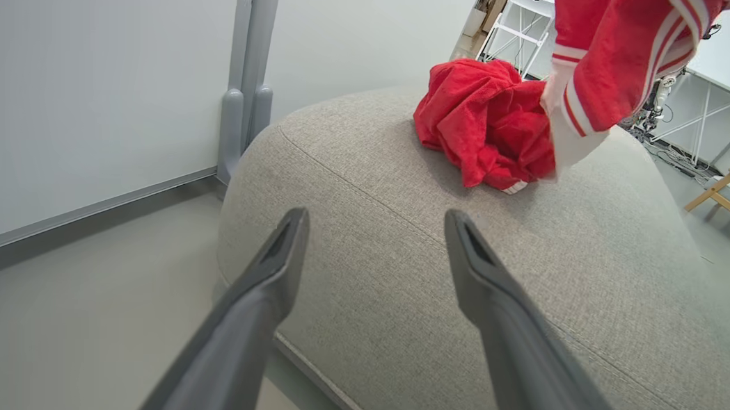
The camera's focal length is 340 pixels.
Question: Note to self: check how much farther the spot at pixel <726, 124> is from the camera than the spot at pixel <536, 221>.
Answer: 2.425 metres, approximately.

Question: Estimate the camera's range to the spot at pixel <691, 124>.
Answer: Somewhere near 2.905 metres.

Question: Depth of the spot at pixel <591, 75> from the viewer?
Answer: It's about 0.233 metres away.

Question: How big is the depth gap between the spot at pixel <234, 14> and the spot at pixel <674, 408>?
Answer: The gap is 0.280 metres.

